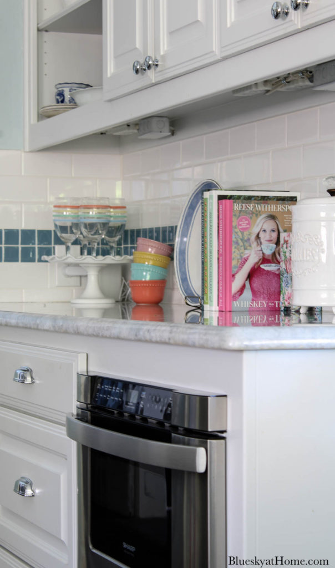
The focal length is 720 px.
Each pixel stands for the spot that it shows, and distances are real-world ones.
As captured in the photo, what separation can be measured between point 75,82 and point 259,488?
183 cm

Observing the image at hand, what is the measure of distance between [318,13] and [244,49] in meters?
0.22

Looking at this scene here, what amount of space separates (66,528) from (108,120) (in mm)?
1141

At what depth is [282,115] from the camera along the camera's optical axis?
189 cm

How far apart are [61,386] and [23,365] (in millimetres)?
210

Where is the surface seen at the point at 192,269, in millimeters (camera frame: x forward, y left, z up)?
(2064, -72, 41)

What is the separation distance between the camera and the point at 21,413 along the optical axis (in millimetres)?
1800

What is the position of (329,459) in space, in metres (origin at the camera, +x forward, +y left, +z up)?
(1.13, -0.25, -0.28)

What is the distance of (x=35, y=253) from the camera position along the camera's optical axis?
2.59 metres

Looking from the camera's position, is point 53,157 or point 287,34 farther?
point 53,157

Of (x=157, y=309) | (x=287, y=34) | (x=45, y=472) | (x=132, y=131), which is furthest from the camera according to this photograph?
(x=132, y=131)

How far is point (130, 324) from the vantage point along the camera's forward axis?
1326 millimetres

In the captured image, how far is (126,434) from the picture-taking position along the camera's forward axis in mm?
1322

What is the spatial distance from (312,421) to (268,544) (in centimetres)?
20

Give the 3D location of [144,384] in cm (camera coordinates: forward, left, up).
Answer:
(129, 4, -18)

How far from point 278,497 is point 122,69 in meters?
1.28

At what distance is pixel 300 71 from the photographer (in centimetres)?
158

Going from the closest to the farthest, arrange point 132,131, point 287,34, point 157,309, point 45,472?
point 287,34 → point 45,472 → point 157,309 → point 132,131

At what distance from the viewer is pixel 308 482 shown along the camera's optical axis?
1.12 metres

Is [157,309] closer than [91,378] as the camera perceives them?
No

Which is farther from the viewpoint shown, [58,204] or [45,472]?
[58,204]

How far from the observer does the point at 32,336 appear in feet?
5.74

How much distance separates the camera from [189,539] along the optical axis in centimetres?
117
